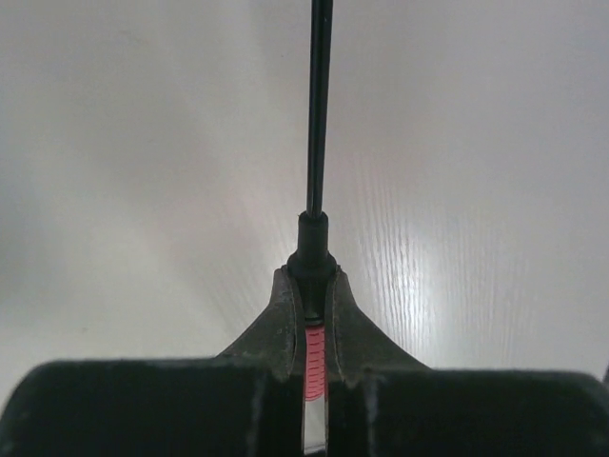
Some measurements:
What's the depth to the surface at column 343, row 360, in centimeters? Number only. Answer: 7.1
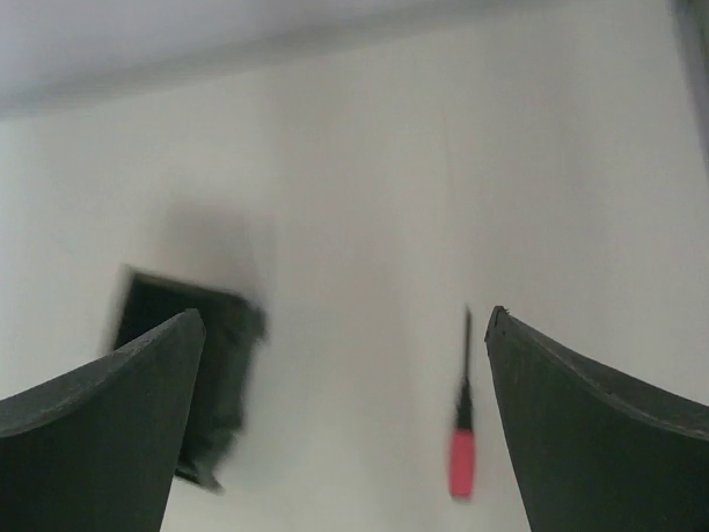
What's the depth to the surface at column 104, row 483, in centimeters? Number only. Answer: 8.8
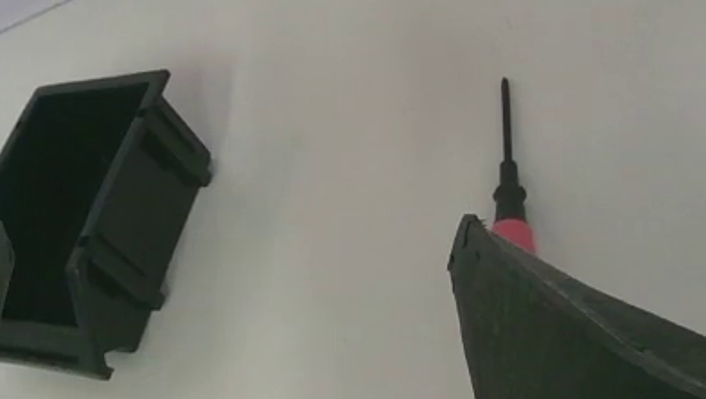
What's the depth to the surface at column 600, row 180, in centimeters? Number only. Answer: 38.7
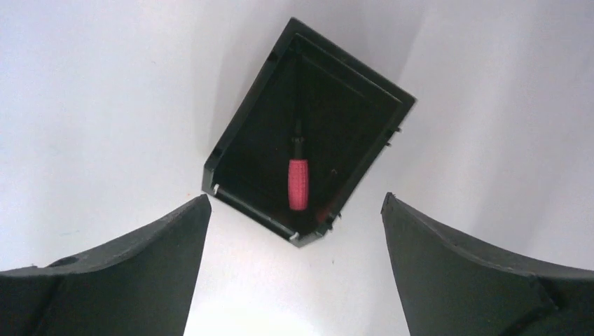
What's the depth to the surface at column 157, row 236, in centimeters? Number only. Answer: 9.3
